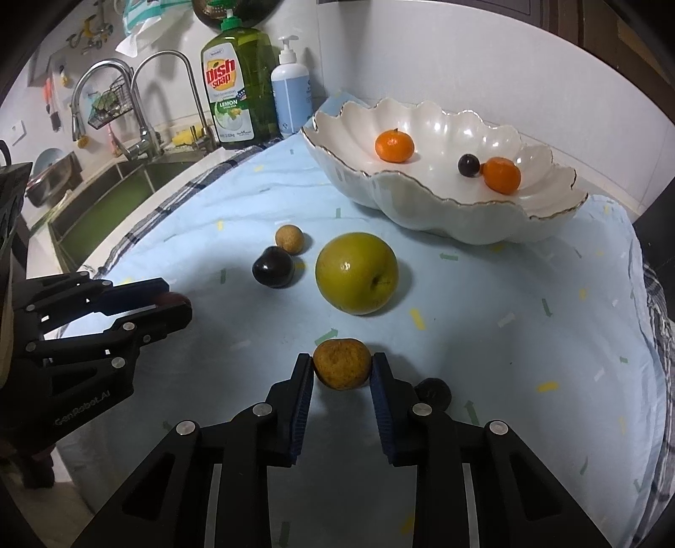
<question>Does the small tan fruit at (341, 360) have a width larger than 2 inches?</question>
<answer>Nope</answer>
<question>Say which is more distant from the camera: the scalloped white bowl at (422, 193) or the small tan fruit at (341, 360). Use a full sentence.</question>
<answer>Ranking the scalloped white bowl at (422, 193) and the small tan fruit at (341, 360) by depth, the farther comes out as the scalloped white bowl.</answer>
